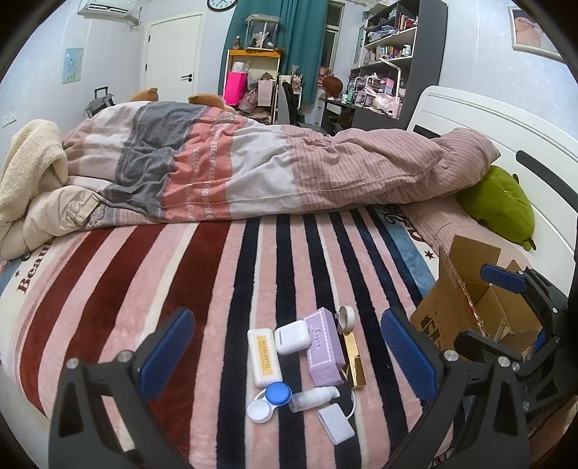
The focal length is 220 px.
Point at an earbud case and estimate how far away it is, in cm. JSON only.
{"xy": [292, 336], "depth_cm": 27.8}
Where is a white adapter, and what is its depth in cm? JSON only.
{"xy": [336, 421], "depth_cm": 19.5}
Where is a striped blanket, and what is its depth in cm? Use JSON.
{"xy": [180, 288], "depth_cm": 32.4}
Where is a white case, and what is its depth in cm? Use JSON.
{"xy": [264, 358], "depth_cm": 25.3}
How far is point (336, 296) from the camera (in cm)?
36.6
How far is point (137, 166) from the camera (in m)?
0.44
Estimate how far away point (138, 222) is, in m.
0.42
